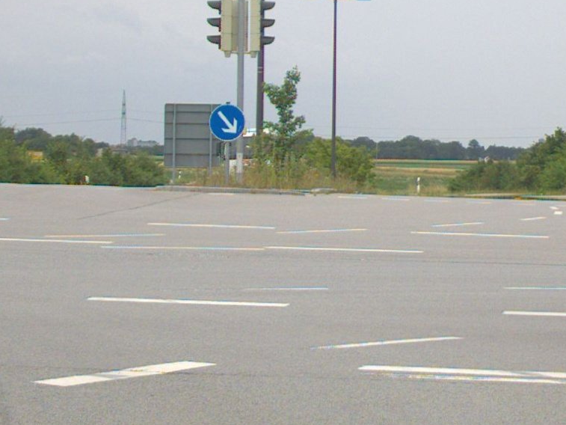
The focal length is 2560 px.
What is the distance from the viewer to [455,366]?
14.5 m

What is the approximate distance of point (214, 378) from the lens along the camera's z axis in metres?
13.6

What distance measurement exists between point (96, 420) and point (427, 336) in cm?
457

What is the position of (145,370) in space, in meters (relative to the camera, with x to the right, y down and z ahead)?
(-0.74, 0.84, 13.84)

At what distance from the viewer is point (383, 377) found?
13.8m

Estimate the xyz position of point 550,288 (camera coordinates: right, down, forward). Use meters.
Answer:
(2.10, 0.59, 20.08)

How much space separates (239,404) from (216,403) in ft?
0.37

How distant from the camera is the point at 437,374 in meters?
14.1

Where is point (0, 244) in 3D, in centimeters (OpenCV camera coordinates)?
(-261, 29, 2394)

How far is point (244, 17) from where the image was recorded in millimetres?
43761

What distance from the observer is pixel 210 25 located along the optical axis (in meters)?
41.4

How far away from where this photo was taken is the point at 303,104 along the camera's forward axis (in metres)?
48.2

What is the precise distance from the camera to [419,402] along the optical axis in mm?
12877

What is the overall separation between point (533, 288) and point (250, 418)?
8317mm

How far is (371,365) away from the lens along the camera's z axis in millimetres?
14410

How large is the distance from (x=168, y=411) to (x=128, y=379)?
1.31 meters
